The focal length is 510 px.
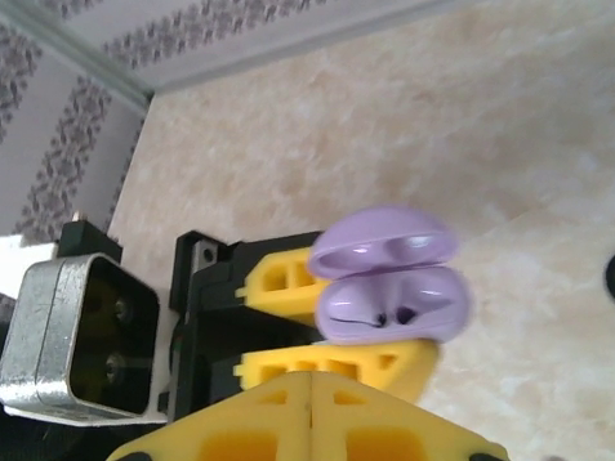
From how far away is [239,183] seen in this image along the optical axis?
659mm

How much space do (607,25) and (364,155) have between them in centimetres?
26.1

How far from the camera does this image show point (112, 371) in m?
0.147

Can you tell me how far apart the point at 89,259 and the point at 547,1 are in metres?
0.522

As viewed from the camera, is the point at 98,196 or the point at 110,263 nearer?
the point at 110,263

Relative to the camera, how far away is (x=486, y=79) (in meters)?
0.503

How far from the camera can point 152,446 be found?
6.7 cm

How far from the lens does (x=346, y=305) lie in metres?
0.160

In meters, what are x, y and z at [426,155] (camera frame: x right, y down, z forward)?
(0.120, -0.077, 0.512)

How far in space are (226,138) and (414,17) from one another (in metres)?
0.296

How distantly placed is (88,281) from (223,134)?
596 millimetres

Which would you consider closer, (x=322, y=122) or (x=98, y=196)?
(x=322, y=122)

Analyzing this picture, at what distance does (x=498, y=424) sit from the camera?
388 millimetres

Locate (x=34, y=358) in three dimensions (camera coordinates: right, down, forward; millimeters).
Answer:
(-72, 34, 134)

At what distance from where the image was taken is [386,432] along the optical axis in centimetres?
7.2

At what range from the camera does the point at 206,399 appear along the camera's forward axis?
0.182m

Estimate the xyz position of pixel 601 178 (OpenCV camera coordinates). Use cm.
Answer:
(24.0, -4.3, 40.8)

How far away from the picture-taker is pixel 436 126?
51.7 cm

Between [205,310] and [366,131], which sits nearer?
[205,310]

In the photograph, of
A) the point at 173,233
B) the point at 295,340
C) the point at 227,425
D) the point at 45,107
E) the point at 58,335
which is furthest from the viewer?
the point at 45,107

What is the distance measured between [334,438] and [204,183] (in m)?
0.654

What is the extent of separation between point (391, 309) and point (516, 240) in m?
0.311

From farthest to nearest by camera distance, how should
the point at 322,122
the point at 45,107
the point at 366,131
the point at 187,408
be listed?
the point at 45,107, the point at 322,122, the point at 366,131, the point at 187,408
